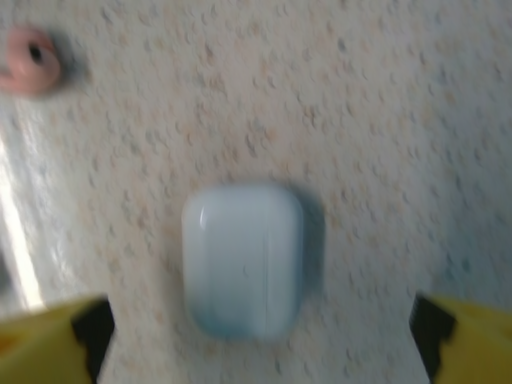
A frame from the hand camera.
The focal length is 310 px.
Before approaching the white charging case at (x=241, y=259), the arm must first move 0.3 in to the left and 0.1 in up.
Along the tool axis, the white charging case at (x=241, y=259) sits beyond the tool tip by 0.8 in.
